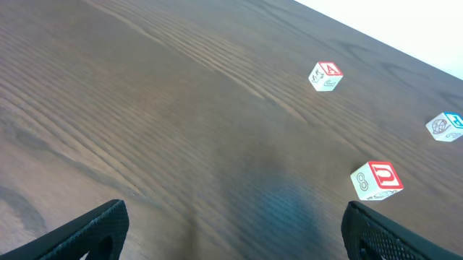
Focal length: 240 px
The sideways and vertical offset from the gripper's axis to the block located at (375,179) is 14 centimeters right and 7 centimeters down.
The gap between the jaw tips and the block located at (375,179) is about 20 centimeters.
